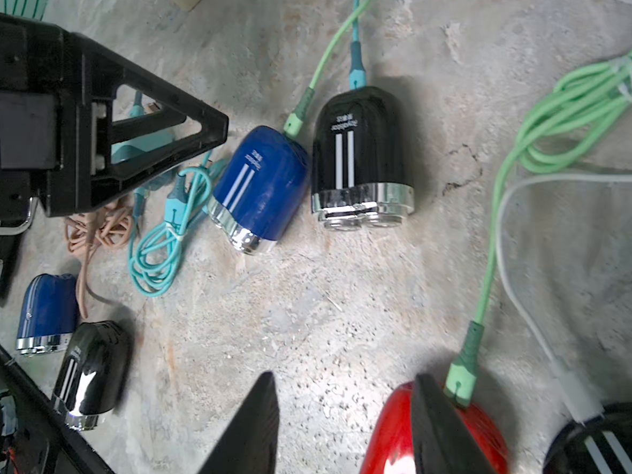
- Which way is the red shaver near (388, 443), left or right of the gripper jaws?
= right
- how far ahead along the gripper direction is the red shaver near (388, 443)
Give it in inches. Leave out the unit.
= 1.2
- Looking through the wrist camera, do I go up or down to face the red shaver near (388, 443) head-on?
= down
